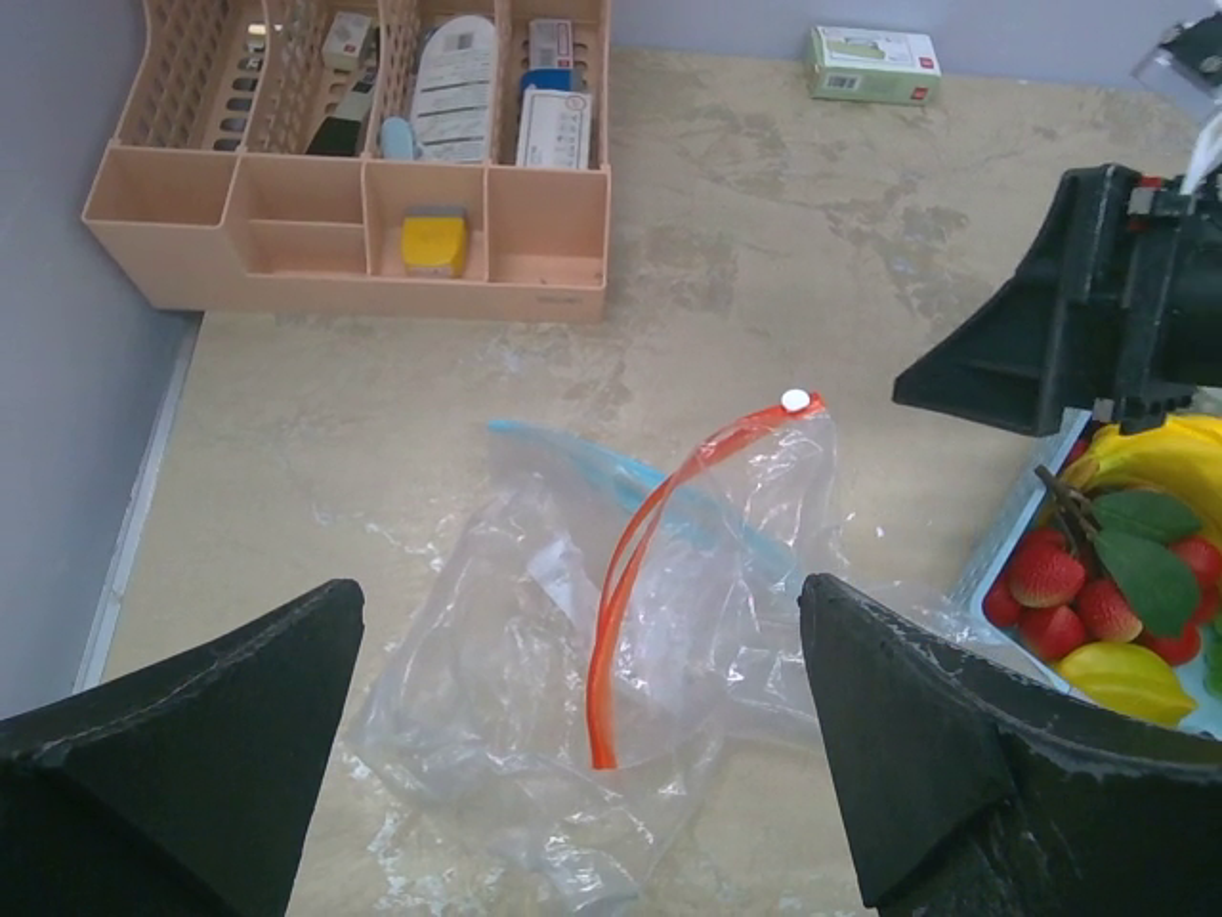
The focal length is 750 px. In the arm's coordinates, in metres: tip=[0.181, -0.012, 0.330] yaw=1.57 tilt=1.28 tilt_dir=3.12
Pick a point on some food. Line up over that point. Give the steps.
Food: pixel (1045, 574)
Where the gripper would land: (558, 742)
Gap right in the picture ~ 0.276 m
Gap up in the picture ~ 0.086 m
Picture right, in the arm's axes = (cos(yaw), sin(yaw)) = (cos(1.57), sin(1.57)) = (0.001, 1.000)
Picture up, in the arm's axes = (-sin(yaw), cos(yaw)) = (-1.000, 0.001)
Move = gap right * picture right + gap up * picture up = 0.276 * (0.001, 1.000) + 0.086 * (-1.000, 0.001) = (-0.086, 0.276) m
Goal = tip + move = (0.181, -0.012) + (-0.086, 0.276) = (0.095, 0.264) m
Distance to move = sqrt((-0.086)**2 + 0.276**2) = 0.289 m
Lined up to begin with (within 0.02 m)? 0.289 >= 0.02, so no
